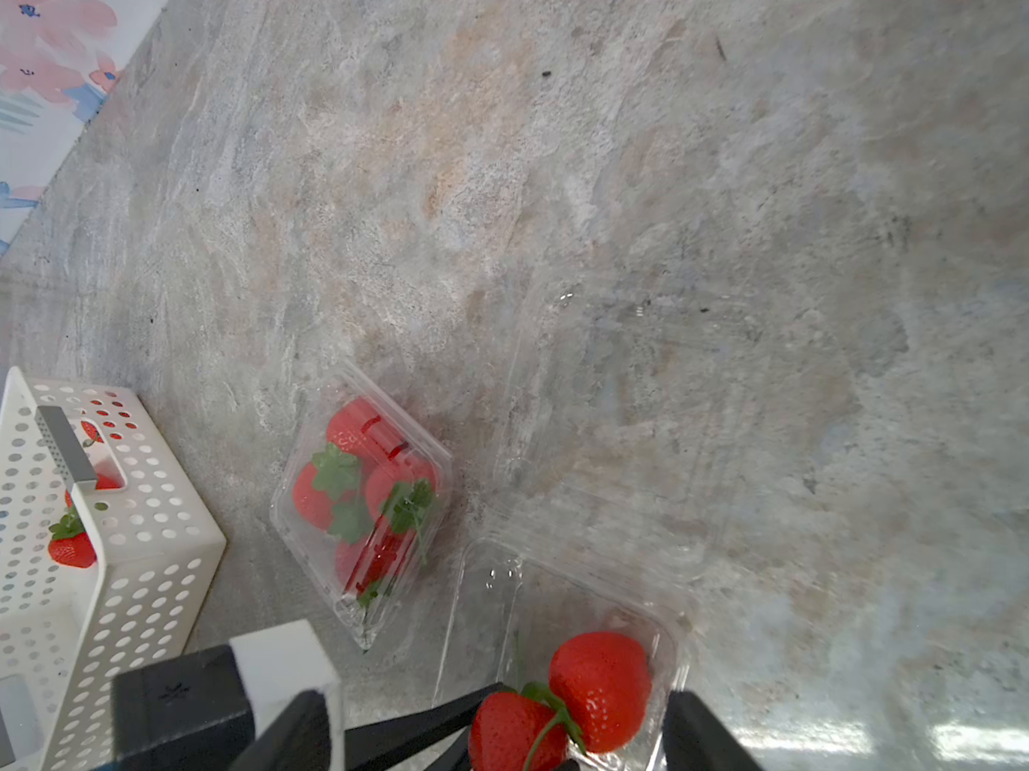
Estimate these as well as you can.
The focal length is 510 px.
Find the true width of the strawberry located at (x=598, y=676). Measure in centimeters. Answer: 3.5cm
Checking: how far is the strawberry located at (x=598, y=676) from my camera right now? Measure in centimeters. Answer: 19.1cm
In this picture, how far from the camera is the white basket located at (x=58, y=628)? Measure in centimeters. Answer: 51.8cm
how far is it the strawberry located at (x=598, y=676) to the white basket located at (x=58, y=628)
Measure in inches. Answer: 23.6in
